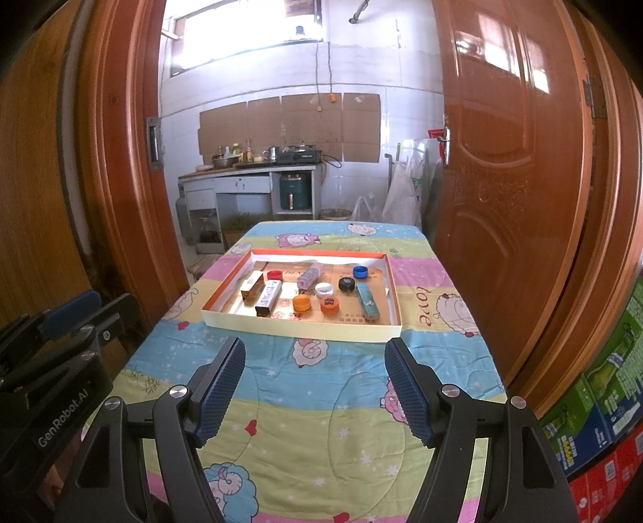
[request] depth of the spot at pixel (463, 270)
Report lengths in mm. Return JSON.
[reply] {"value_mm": 860}
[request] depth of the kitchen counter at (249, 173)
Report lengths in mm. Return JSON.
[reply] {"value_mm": 1746}
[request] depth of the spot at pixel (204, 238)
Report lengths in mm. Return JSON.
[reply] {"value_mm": 2169}
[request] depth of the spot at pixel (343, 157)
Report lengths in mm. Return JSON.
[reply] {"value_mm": 2047}
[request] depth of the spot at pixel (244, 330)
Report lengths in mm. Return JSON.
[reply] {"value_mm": 357}
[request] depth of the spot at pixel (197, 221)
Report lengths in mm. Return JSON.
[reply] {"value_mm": 2065}
